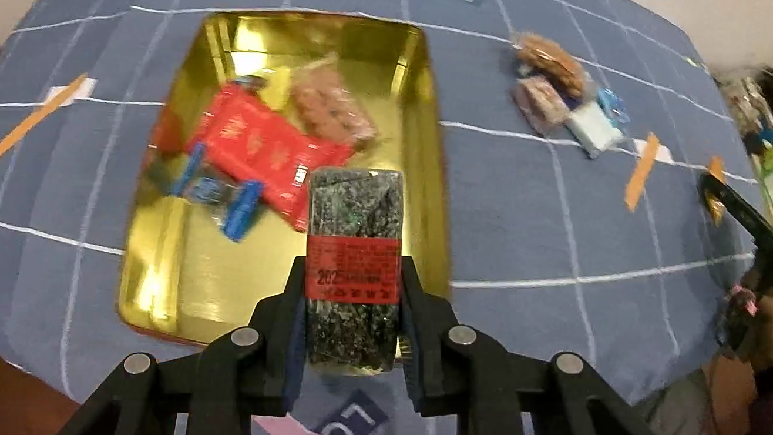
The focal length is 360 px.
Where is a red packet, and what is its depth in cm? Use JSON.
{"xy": [249, 140], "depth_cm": 23.0}
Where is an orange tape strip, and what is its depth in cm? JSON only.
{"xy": [635, 188], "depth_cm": 27.8}
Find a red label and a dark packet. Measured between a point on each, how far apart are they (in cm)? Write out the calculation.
Red label: pixel (357, 270), depth ~ 9.5 cm
Dark packet: pixel (354, 233), depth ~ 9.8 cm
Offset in the image plane ~ 1.0 cm
Depth offset = 9.8 - 9.5 = 0.3 cm
Total distance = sqrt(offset in the image plane**2 + depth offset**2) = sqrt(1.0**2 + 0.3**2) = 1.0 cm
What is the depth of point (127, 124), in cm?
25.2
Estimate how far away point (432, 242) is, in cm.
20.9
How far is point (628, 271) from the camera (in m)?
0.24
